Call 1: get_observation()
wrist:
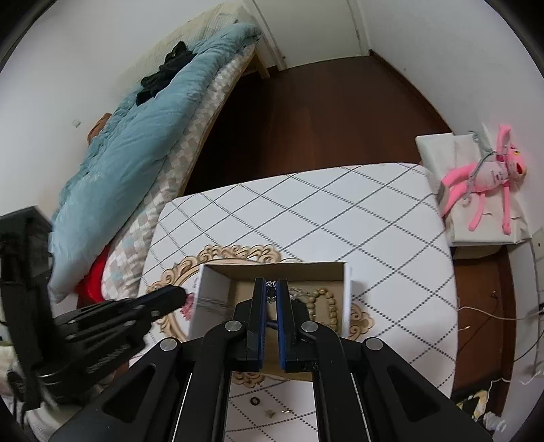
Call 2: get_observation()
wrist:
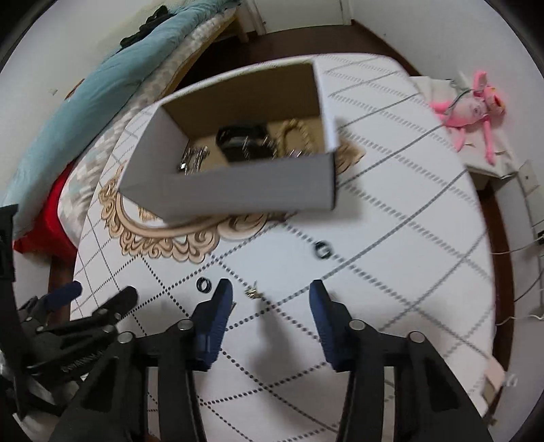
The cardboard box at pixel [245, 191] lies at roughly 14.0 cm from the camera.
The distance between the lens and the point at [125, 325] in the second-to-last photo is 10.1 cm.
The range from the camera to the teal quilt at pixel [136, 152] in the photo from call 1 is 43.7 cm.
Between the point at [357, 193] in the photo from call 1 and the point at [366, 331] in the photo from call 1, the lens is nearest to the point at [366, 331] in the photo from call 1.
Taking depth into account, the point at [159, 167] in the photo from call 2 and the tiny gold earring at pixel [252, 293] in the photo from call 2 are 15.8 cm apart.
